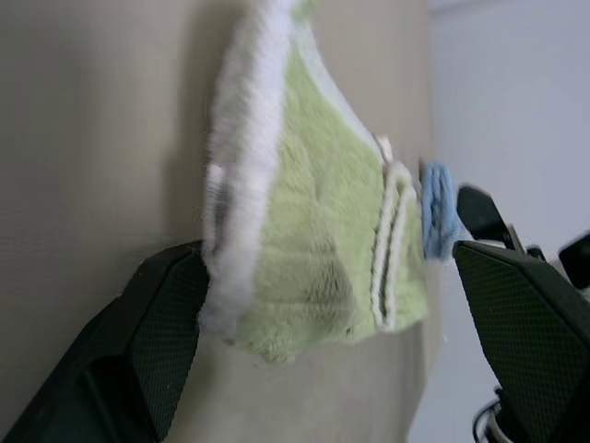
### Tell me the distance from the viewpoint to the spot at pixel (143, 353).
62 mm

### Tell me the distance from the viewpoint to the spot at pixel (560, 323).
60 mm

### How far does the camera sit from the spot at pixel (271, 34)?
85 mm

